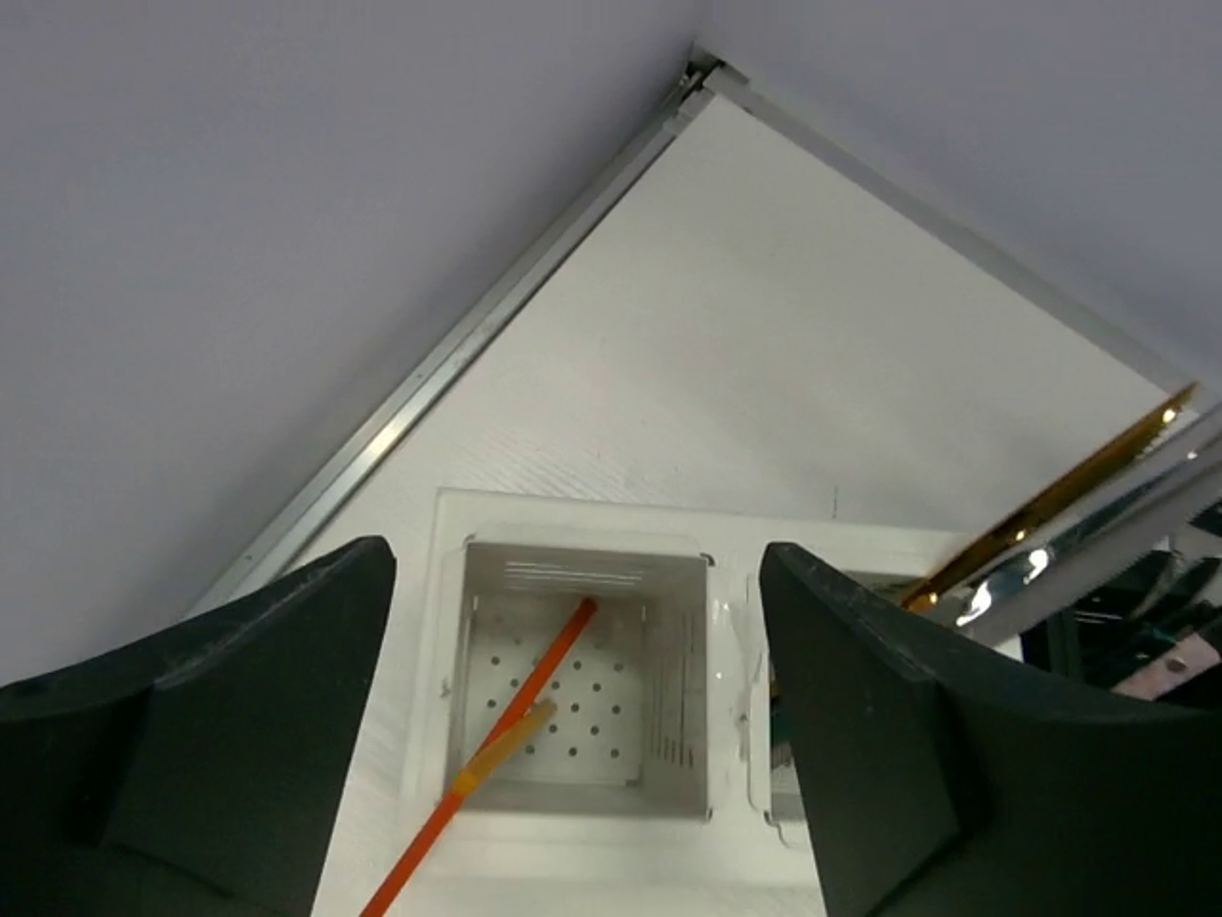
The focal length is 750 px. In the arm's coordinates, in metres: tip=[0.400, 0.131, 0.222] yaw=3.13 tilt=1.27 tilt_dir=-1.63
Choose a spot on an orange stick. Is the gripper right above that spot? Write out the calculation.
Orange stick: pixel (566, 639)
Where the gripper would land: (522, 666)
Gap right in the image ≈ 0.017 m
Gap up in the image ≈ 0.009 m
Image right, in the arm's axes = (cos(yaw), sin(yaw)) = (cos(3.13), sin(3.13)) = (-1.000, 0.012)
Image up, in the arm's axes = (-sin(yaw), cos(yaw)) = (-0.012, -1.000)
Move = gap right × image right + gap up × image up = 0.017 × (-1.000, 0.012) + 0.009 × (-0.012, -1.000) = (-0.017, -0.009) m
New position = tip + move = (0.400, 0.131) + (-0.017, -0.009) = (0.383, 0.122) m
Length of the move = √((-0.017)² + (-0.009)²) = 0.019 m
Lined up (within 0.02 m)? 0.019 < 0.02, so yes
